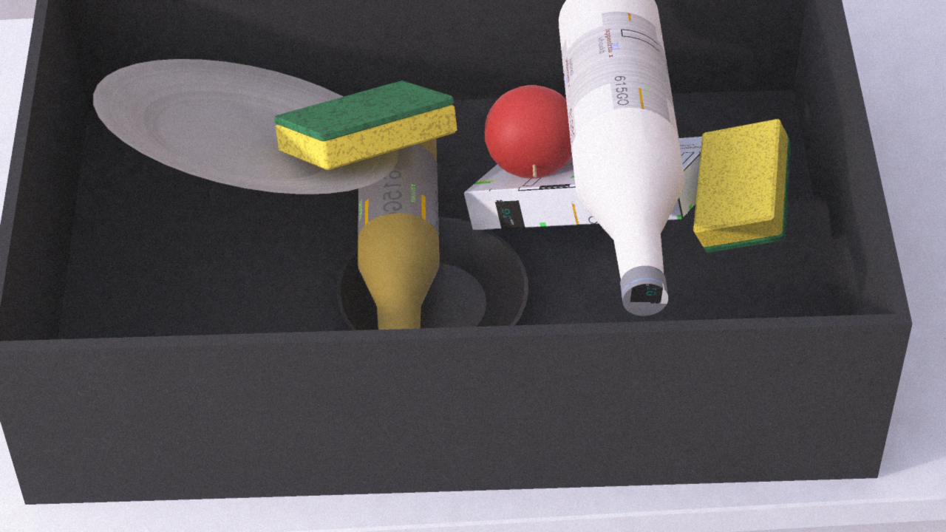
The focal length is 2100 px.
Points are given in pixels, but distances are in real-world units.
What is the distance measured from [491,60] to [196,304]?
1.043 feet

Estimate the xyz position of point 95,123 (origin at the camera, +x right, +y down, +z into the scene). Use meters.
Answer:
(-0.309, -0.117, 1.723)

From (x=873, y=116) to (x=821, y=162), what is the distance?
126 millimetres

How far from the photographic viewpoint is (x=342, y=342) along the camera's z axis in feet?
4.434

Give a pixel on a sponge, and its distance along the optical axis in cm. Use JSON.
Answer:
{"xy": [743, 186], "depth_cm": 150.3}

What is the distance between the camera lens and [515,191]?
156.6 cm

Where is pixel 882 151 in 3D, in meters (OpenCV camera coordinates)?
(0.330, -0.093, 1.694)

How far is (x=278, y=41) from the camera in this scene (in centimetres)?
168.0

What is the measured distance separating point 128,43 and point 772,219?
1.787 feet

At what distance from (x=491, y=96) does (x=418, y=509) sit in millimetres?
411

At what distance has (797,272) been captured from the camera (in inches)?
63.23

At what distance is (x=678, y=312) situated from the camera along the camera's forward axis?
1.581 m

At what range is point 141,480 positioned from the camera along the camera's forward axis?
1.458 m

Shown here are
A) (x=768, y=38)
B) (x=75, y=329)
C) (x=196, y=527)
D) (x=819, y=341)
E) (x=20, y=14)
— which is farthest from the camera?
(x=20, y=14)

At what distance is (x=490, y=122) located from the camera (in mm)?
1553

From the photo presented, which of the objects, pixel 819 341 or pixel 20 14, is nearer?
pixel 819 341

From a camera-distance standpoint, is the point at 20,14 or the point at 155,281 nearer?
the point at 155,281

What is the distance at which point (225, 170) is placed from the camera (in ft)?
4.906

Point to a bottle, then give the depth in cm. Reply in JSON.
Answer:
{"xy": [400, 236], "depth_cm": 152.5}
